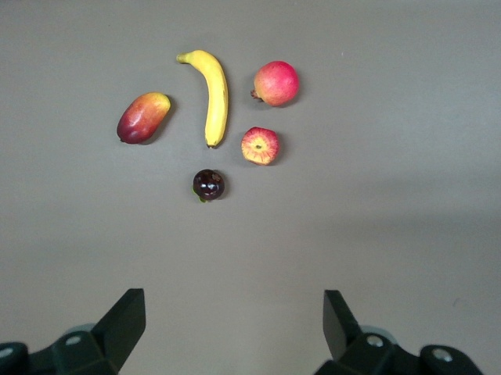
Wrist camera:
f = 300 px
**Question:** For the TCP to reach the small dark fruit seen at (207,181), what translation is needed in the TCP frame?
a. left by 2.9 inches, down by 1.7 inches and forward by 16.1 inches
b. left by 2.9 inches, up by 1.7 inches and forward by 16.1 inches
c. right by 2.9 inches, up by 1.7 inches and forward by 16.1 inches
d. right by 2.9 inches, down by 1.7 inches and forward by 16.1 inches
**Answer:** b.

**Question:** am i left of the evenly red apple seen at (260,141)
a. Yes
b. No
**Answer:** a.

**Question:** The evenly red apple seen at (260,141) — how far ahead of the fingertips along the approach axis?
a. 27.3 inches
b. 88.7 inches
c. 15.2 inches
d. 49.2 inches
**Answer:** c.

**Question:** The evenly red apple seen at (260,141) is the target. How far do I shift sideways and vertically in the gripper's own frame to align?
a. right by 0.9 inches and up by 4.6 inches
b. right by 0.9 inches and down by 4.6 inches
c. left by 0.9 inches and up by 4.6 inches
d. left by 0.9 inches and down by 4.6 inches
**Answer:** a.

